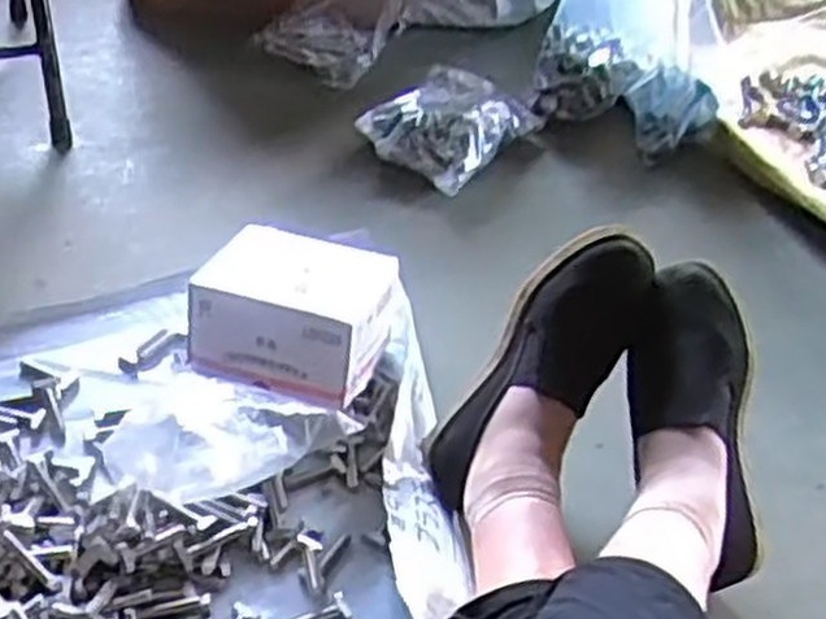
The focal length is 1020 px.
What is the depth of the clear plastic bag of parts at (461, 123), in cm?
114.8
